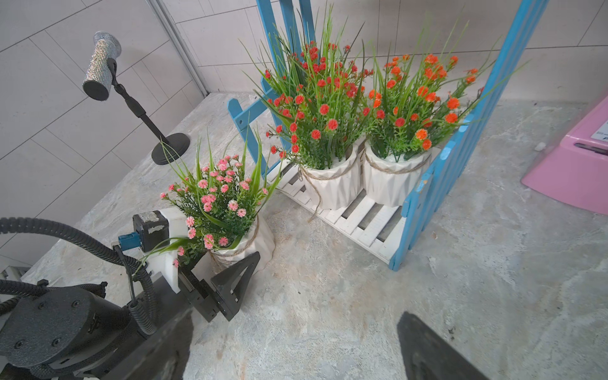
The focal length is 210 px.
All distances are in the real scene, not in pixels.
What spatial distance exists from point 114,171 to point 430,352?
0.897m

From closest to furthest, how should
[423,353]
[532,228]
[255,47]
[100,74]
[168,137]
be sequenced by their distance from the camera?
1. [423,353]
2. [532,228]
3. [100,74]
4. [255,47]
5. [168,137]

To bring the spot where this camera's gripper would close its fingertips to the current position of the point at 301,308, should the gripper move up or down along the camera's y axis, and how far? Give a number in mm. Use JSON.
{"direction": "down", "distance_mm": 95}

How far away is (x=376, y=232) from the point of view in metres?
0.314

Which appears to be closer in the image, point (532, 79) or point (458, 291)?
point (458, 291)

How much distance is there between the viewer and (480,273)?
26.8cm

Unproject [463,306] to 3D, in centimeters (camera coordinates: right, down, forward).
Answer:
(20.2, 12.1, 25.5)

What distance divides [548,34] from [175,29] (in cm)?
92.9

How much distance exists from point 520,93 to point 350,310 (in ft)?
1.649

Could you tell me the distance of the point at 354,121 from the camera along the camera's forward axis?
258 mm

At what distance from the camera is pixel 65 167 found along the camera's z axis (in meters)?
0.597

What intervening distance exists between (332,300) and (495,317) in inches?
7.34

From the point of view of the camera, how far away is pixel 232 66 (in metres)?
0.691

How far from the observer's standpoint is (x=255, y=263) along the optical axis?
315 millimetres

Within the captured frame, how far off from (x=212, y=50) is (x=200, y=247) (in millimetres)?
668

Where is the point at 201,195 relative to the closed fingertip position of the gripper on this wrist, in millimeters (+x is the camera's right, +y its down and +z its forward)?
(-117, -55, 167)

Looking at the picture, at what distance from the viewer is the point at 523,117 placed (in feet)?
1.232

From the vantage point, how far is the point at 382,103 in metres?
0.242

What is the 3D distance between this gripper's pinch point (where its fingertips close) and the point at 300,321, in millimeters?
227

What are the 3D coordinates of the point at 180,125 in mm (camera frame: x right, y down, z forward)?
(-394, -233, 729)

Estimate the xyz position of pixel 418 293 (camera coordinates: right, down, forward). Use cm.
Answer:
(15.9, 11.4, 27.5)

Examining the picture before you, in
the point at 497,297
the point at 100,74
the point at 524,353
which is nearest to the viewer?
the point at 524,353

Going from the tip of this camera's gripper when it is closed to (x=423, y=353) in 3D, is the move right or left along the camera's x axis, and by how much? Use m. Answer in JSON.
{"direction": "right", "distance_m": 0.045}

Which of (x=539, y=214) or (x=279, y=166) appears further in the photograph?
(x=279, y=166)

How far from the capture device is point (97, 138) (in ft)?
2.092

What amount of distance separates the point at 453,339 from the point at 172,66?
3.281 ft

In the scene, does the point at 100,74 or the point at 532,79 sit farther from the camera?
the point at 100,74
